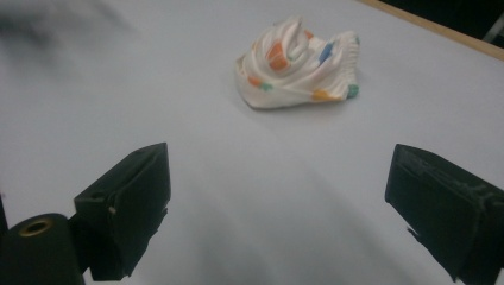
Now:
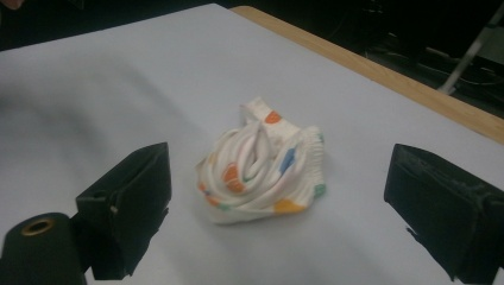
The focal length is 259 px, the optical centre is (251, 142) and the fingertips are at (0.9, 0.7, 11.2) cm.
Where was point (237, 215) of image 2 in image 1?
[278, 94]
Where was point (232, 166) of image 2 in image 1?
[277, 43]
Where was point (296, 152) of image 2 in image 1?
[333, 48]
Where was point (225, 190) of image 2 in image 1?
[268, 70]
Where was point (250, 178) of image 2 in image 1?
[293, 58]
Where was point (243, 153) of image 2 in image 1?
[287, 34]
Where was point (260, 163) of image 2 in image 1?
[302, 48]
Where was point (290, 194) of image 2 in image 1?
[326, 87]
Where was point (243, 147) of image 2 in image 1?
[287, 30]
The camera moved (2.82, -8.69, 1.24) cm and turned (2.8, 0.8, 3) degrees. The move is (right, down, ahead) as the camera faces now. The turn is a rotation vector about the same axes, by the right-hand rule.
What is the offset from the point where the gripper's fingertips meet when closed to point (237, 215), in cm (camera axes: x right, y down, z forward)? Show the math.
In image 1: (278, 94)
Lens distortion: small
With the camera's turn undone = (278, 94) rotated by (-2.8, -0.8, -3) degrees = (272, 106)
Shift in y = 106 - 215 = -109 px
Pixels from centre = 106 - 142 = -36 px
Depth = (focal length * move down - pixels from centre * move ahead) / shift = (259 * (-8.69) - (-36) * 1.24) / (-109) = (-2250.71 - (-44.64)) / (-109) = -2206.07 / (-109) = 20.2 cm
Right of the camera = (x - centre x) * depth / focal length = (237 - 251) * 20.2 / 259 = -1.1 cm
Down from the camera = (y - centre y) * depth / focal length = (215 - 142) * 20.2 / 259 = 5.7 cm
Offset = (right, down, depth) - fingertips = (-1.1, 5.7, 20.2) - (0.9, 0.7, 11.2) = (-2.0, 5.0, 9.0) cm
Between the fingers? no
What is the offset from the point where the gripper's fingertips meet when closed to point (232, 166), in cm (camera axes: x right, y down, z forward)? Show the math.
In image 1: (277, 43)
Lens distortion: small
With the camera's turn undone = (277, 43) rotated by (-2.8, -0.8, -3) degrees = (268, 56)
Shift in y = 56 - 166 = -110 px
Pixels from centre = 56 - 142 = -86 px
Depth = (focal length * move down - pixels from centre * move ahead) / shift = (259 * (-8.69) - (-86) * 1.24) / (-110) = (-2250.71 - (-106.64)) / (-110) = -2144.07 / (-110) = 19.5 cm
Right of the camera = (x - centre x) * depth / focal length = (232 - 251) * 19.5 / 259 = -1.4 cm
Down from the camera = (y - centre y) * depth / focal length = (166 - 142) * 19.5 / 259 = 1.8 cm
Offset = (right, down, depth) - fingertips = (-1.4, 1.8, 19.5) - (0.9, 0.7, 11.2) = (-2.3, 1.1, 8.3) cm
Between the fingers? no
